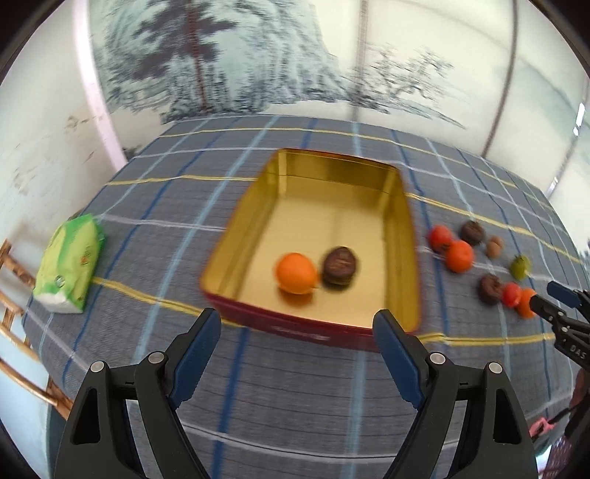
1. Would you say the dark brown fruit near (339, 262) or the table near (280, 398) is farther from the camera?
the dark brown fruit
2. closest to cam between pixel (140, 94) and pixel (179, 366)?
pixel (179, 366)
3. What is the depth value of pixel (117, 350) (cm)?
16.4 centimetres
